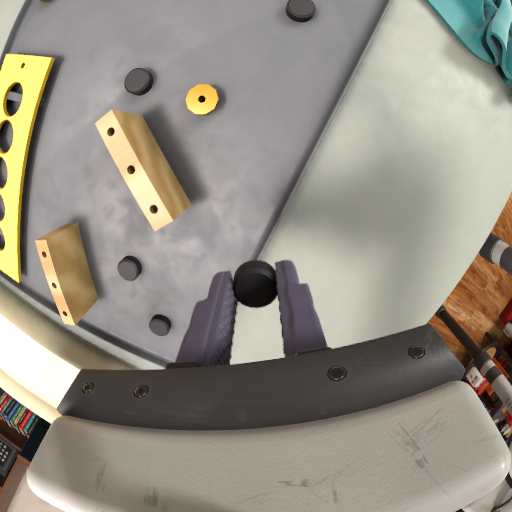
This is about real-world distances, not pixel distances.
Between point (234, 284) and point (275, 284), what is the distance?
22 mm

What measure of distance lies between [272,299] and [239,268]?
0.083 feet

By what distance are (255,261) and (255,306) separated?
25 mm

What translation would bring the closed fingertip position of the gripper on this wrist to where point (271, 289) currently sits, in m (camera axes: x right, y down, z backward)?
(0.008, 0.004, 0.011)

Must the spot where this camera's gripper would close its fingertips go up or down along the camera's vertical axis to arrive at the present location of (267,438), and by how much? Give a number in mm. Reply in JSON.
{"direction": "down", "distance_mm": 21}

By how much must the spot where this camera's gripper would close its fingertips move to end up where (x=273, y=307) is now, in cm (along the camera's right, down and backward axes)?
(2.0, 4.3, -13.4)

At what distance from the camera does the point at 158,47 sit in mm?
175

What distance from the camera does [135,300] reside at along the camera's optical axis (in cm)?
28.2

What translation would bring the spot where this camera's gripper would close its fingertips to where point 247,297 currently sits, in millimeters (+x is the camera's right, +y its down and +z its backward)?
(-5, 8, 9)

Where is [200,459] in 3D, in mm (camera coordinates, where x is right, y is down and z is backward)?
(-11, 39, -39)

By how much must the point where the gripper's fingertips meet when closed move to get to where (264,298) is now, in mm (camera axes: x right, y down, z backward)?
(5, 9, 9)

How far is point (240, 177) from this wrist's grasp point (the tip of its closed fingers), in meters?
0.114

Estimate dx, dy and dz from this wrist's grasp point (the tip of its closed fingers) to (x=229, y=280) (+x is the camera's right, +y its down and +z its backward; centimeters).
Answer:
(-1.4, -0.1, 1.0)

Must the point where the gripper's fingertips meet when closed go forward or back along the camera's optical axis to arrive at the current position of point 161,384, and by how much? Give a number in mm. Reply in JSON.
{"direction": "back", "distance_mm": 91}

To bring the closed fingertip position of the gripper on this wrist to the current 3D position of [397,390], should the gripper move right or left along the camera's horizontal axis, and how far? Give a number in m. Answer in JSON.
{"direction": "right", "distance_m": 0.030}

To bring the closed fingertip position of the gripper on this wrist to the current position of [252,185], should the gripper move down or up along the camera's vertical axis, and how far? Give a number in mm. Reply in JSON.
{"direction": "up", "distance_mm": 78}

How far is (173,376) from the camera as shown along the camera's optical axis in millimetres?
63

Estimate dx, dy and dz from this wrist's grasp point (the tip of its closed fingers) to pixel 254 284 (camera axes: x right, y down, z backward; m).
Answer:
(-0.001, 0.001, 0.012)

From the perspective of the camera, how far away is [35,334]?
27.2 centimetres

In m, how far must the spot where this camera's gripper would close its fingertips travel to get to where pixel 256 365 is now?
0.091
